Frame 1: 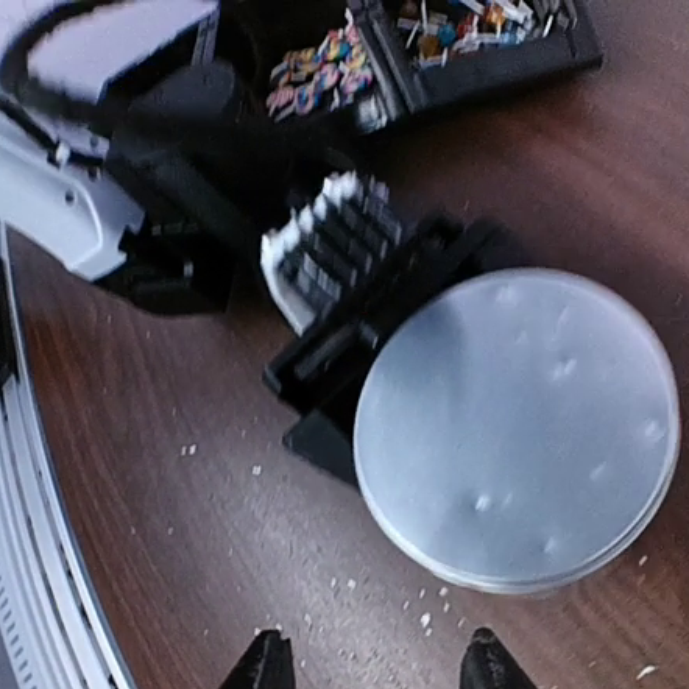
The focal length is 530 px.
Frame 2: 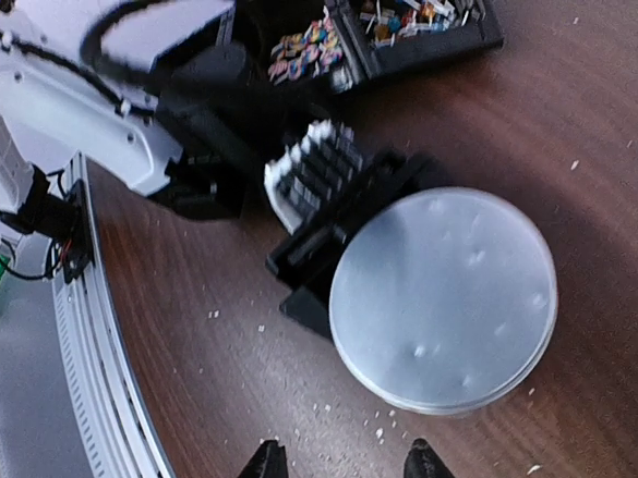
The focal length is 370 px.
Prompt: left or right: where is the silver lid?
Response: right

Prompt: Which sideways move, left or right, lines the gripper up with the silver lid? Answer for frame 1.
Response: right

